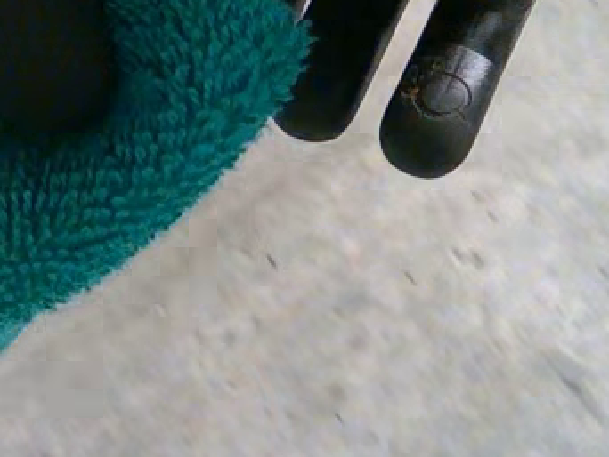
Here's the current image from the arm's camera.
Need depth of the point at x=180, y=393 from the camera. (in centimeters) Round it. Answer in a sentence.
The depth is 65 cm.
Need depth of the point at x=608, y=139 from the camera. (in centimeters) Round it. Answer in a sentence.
The depth is 68 cm.
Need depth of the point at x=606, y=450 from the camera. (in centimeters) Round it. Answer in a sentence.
The depth is 62 cm.
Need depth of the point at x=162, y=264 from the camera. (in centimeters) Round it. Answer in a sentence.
The depth is 67 cm.
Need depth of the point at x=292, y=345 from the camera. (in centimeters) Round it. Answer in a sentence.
The depth is 65 cm.
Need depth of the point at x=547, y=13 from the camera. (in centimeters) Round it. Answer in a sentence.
The depth is 71 cm.
